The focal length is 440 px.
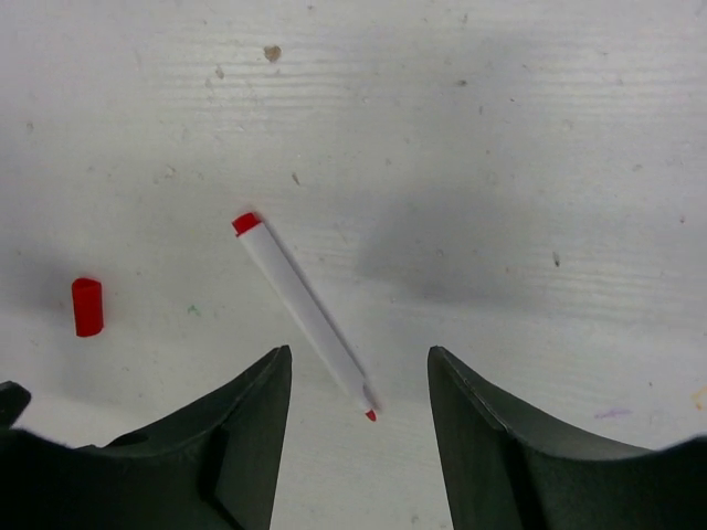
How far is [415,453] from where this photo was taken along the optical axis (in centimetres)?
21.3

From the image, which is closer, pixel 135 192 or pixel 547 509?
pixel 547 509

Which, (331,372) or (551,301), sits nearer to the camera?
(551,301)

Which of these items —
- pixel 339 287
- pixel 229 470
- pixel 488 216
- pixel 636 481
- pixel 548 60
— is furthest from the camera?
pixel 339 287

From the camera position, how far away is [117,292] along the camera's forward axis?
224 mm

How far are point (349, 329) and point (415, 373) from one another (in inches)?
1.42

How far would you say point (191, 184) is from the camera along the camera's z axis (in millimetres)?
191

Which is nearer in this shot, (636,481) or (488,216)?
(636,481)

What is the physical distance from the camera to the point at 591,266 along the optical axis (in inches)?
6.37

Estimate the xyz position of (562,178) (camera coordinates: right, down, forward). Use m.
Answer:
(0.071, -0.033, 0.154)

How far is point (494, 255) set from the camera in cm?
17.0

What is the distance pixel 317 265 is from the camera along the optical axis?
190 mm

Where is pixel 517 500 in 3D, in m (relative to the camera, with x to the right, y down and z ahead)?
(0.025, 0.037, 0.070)

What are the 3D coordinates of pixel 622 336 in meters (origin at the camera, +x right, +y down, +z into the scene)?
(0.102, 0.025, 0.168)

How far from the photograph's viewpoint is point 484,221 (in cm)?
16.6

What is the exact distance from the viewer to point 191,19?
0.166 meters

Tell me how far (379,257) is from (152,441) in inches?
4.75

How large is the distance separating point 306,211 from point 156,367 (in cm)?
13.0

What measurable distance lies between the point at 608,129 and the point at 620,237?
0.127 feet

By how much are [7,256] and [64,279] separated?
37mm

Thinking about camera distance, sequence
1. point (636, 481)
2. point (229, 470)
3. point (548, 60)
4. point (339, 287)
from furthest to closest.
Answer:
point (339, 287) > point (548, 60) > point (229, 470) > point (636, 481)

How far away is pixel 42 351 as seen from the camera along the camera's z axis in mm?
255

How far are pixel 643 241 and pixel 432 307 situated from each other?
0.081 metres
